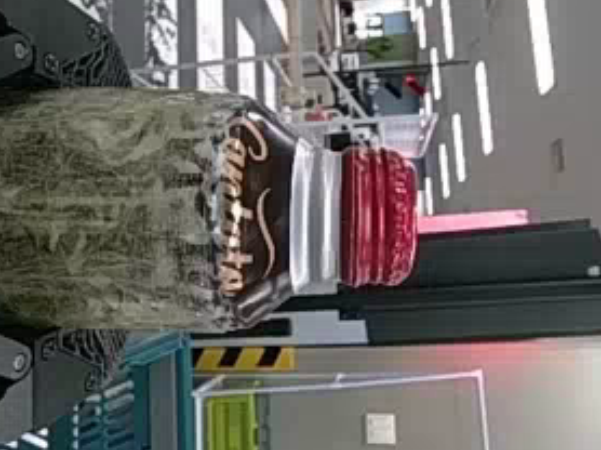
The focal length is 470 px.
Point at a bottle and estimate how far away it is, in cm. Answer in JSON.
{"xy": [132, 208], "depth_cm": 11.1}
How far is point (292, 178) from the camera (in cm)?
12.6
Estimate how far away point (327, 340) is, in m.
2.173
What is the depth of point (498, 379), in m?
1.993
